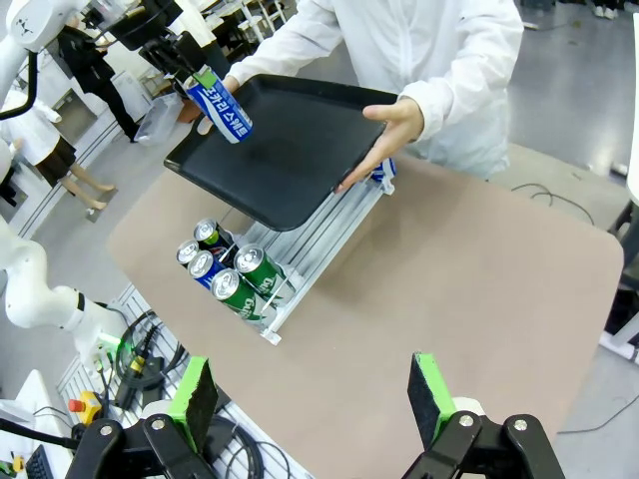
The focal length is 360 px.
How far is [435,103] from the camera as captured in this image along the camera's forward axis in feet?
1.570

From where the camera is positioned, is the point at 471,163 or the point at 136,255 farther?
the point at 136,255

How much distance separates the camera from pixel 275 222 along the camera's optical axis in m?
0.510

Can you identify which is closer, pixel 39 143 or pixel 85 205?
pixel 39 143

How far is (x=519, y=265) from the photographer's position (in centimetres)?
53.5

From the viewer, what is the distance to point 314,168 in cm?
54.6

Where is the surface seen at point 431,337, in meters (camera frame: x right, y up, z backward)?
(0.171, -0.139, -0.528)

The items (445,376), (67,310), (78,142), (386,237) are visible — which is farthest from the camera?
(78,142)

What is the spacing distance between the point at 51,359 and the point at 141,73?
10.978 feet

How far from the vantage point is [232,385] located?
59.7cm

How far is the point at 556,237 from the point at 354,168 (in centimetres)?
37.1

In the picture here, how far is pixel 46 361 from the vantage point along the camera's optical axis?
2.127 meters

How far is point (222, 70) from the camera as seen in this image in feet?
7.557

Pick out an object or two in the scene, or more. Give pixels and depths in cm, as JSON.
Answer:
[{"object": "tan table", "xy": [468, 288], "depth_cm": 54.9}]

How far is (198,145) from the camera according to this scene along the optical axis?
694 mm

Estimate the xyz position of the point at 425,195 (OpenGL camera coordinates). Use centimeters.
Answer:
(20.4, 10.0, -67.5)

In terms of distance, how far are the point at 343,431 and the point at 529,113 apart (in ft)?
7.040

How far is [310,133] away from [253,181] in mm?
126
